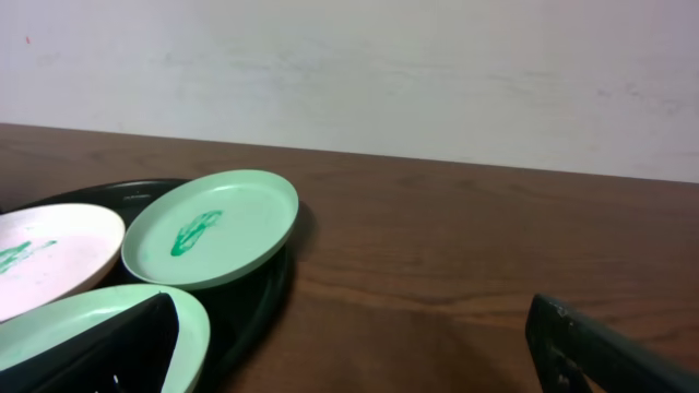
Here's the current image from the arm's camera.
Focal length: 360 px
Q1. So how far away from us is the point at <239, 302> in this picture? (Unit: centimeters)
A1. About 31.7 centimeters.

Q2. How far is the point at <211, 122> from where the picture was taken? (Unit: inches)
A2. Depth: 24.9 inches.

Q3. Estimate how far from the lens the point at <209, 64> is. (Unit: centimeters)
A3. 58.3 centimeters or so.

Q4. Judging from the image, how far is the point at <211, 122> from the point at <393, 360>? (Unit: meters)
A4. Roughly 0.521 meters in a straight line.

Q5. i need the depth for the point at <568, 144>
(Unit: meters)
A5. That's 0.543 meters.

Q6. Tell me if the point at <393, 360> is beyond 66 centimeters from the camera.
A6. no

